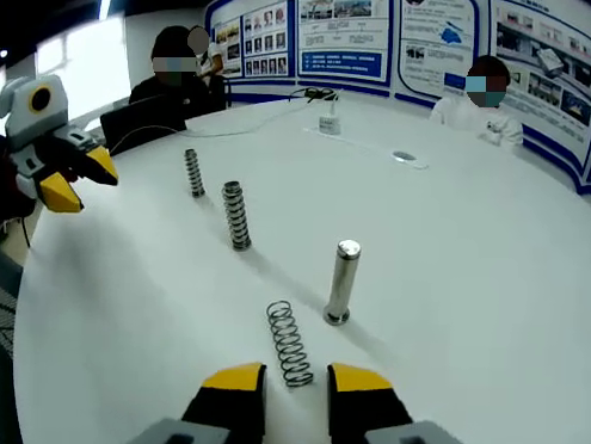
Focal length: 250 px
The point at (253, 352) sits 13 cm from the camera.
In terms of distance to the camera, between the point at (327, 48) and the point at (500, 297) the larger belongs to the point at (327, 48).
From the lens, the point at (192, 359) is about 12 cm away.
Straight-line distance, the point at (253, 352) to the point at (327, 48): 278 cm.
